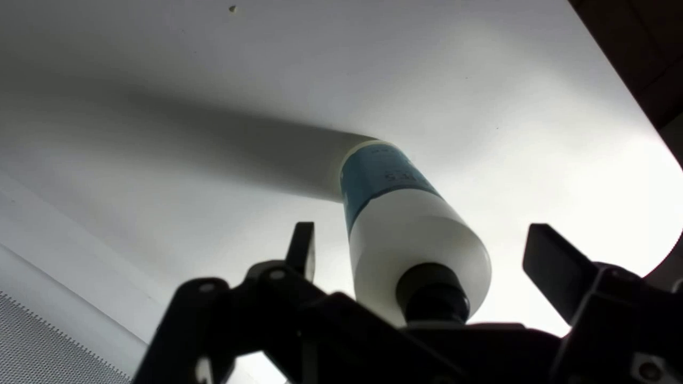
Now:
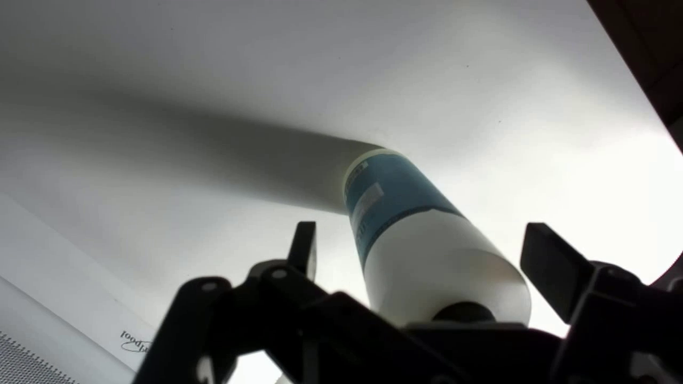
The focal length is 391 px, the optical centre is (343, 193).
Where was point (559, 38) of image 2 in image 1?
[555, 51]
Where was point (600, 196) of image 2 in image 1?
[592, 197]
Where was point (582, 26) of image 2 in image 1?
[577, 41]
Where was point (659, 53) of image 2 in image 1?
[671, 48]
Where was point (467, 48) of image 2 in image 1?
[468, 62]
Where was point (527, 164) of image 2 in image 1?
[524, 167]
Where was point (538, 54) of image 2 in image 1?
[534, 67]
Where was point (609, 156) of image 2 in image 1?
[601, 161]
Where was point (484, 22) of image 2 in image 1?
[484, 37]
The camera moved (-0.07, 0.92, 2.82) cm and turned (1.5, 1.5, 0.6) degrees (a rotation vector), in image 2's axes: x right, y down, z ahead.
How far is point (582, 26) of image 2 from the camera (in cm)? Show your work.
In image 1: (577, 41)
Lens distortion: small
Without the rotation = (577, 41) rotated by (-1.5, -1.5, -0.6) degrees = (560, 53)
Shift in y = 53 − 26 = 27 px
Pixels from centre = 53 − 193 = -140 px
Depth = (focal length × move down − pixels from centre × move ahead) ÷ shift = (391 × 0.92 − (-140) × 2.82) ÷ 27 = (359.72 − (-394.8)) ÷ 27 = 754.52 ÷ 27 = 27.9 cm
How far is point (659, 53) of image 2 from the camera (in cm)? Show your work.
In image 1: (671, 48)
Lens distortion: small
Without the rotation = (671, 48) rotated by (-1.5, -1.5, -0.6) degrees = (650, 59)
Shift in x = 650 − 659 = -9 px, too small to triangulate
Depth ≈ 99.2 cm
